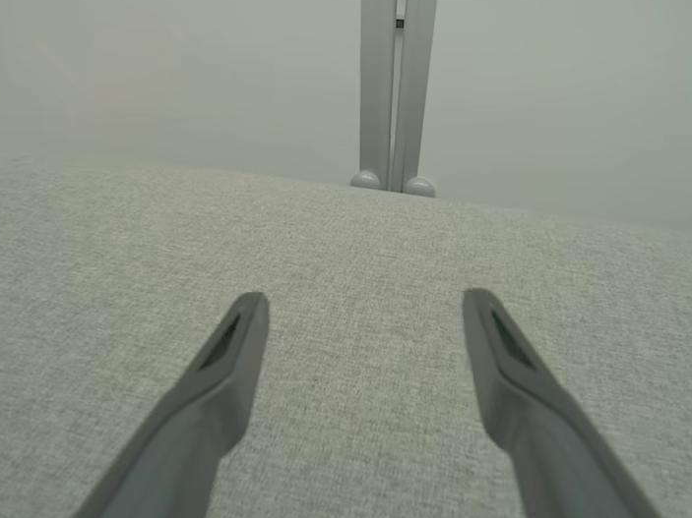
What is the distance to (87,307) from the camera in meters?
0.20

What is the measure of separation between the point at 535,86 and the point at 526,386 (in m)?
0.51

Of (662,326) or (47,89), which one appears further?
(47,89)

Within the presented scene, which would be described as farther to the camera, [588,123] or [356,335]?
[588,123]

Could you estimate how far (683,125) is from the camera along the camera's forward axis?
491 mm

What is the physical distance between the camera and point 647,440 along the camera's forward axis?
0.508 ft

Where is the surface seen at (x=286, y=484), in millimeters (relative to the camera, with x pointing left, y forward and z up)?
(17, 141, -66)

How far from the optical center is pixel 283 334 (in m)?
0.19

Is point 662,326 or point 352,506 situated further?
point 662,326

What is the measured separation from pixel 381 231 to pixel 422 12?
1.135 ft

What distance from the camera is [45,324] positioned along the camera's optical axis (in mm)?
194

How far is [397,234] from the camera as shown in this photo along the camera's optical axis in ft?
0.85

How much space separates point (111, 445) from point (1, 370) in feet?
0.20

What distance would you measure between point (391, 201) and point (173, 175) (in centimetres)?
15.1

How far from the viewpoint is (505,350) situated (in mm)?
90

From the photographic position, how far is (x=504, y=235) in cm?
26.3

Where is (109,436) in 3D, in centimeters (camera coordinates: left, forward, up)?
(7.5, 15.3, -5.7)

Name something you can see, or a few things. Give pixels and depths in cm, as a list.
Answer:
- metal post [378, 72]: 55.0 cm
